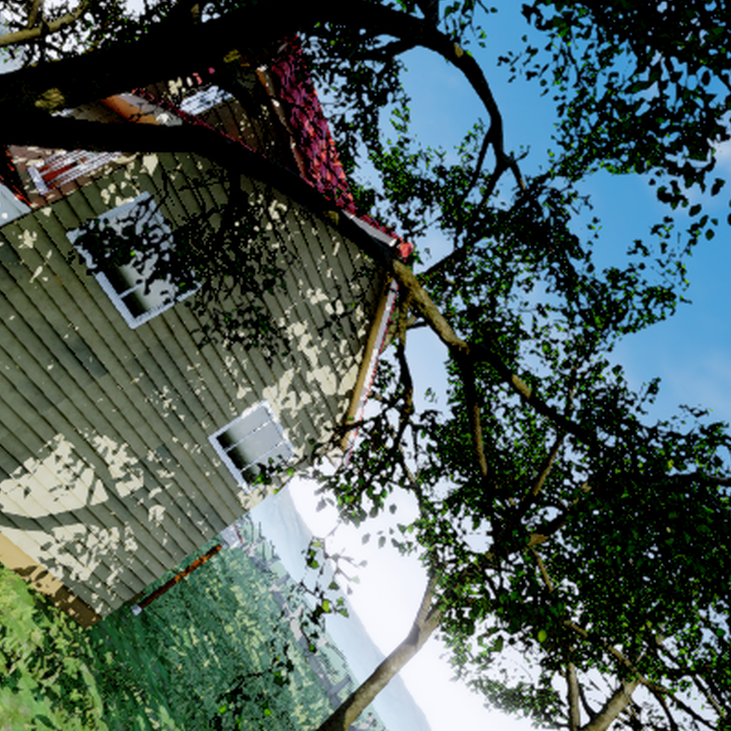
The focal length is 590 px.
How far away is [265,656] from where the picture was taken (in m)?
30.3

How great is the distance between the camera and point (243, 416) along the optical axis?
485 inches

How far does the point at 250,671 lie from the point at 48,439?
19.1m

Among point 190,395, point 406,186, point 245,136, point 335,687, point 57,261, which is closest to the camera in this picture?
point 57,261

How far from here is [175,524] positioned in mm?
12718

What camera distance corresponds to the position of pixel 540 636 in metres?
6.11

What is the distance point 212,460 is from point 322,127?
7170 mm

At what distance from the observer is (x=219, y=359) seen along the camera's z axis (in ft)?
37.2

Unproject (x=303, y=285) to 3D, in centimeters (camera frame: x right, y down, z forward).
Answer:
(-124, -166, 1156)

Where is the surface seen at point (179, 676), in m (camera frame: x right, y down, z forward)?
(-4.99, 8.12, 16.58)

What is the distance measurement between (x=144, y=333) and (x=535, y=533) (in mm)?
19233

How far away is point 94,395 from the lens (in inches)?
405

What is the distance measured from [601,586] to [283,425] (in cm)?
1381

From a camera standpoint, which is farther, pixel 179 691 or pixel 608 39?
pixel 179 691

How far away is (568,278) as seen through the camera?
1077 cm

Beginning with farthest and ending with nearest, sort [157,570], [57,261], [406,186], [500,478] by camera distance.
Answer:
[406,186], [500,478], [157,570], [57,261]

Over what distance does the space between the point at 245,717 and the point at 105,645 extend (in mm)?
8539

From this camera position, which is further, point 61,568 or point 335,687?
point 335,687

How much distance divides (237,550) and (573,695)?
87.1 feet

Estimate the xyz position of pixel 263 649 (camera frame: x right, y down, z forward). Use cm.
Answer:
(-512, 1379, 3089)

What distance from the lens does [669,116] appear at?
17.0ft

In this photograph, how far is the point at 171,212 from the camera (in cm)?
942

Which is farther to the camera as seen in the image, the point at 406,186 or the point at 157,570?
the point at 406,186
